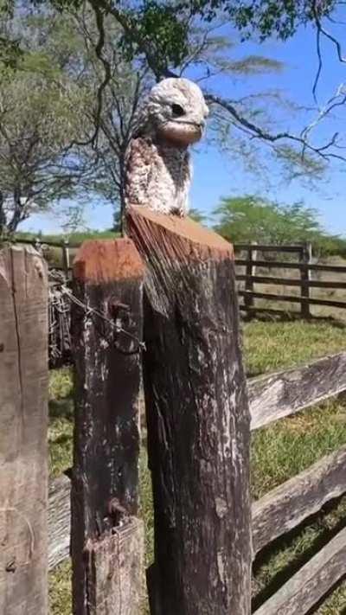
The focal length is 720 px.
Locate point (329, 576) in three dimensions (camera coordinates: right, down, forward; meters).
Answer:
(0.60, 1.04, 2.77)

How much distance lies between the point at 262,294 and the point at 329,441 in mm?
8737

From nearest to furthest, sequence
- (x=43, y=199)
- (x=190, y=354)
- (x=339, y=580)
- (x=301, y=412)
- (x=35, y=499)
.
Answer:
(x=35, y=499)
(x=190, y=354)
(x=339, y=580)
(x=301, y=412)
(x=43, y=199)

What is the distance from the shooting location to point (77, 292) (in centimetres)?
132

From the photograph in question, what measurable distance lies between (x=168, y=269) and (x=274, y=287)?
48.6 ft

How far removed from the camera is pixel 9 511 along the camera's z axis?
115 centimetres

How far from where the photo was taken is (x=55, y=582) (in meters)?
3.05

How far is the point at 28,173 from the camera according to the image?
1981 centimetres

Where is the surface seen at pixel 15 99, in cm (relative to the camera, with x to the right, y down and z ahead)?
(-400, -529, 1820)

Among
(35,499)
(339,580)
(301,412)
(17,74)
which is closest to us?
(35,499)

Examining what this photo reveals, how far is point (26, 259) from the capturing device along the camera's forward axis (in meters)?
1.14

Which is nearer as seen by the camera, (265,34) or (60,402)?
(60,402)

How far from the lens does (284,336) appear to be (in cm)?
1027

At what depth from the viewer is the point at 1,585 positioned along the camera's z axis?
1139 millimetres

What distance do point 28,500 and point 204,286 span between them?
56 cm

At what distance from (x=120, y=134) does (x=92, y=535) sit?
1569 cm

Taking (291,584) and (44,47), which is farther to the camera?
(44,47)

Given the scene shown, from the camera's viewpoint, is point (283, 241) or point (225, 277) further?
point (283, 241)

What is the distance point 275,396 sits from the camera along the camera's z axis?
8.04 feet

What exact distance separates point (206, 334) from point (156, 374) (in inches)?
5.3

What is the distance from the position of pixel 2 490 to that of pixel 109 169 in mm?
19101

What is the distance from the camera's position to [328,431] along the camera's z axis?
4980mm

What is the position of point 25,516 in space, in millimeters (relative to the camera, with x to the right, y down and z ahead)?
(-241, 343, 1175)
